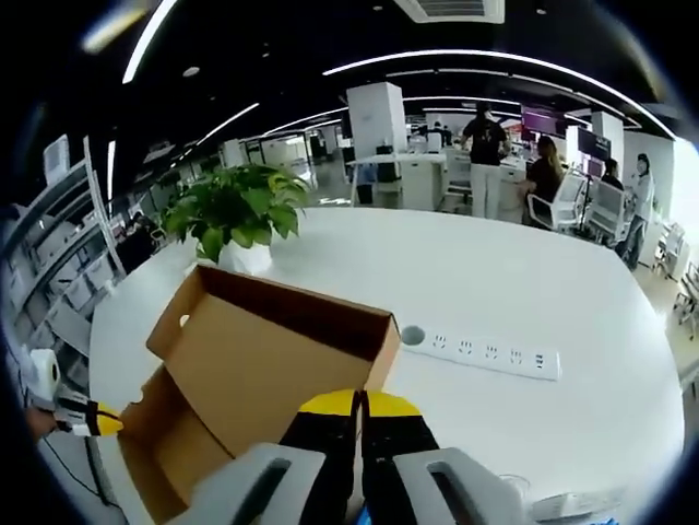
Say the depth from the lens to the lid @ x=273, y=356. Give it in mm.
Approximately 192 mm
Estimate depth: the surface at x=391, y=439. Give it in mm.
Approximately 66 mm
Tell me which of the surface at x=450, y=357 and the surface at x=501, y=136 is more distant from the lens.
The surface at x=501, y=136
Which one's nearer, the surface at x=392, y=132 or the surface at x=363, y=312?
The surface at x=363, y=312
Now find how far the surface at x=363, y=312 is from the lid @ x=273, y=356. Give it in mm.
Approximately 100 mm
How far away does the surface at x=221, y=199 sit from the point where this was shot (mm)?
Approximately 415 mm
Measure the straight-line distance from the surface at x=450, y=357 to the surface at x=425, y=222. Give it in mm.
Approximately 544 mm
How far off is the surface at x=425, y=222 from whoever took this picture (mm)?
Approximately 743 mm
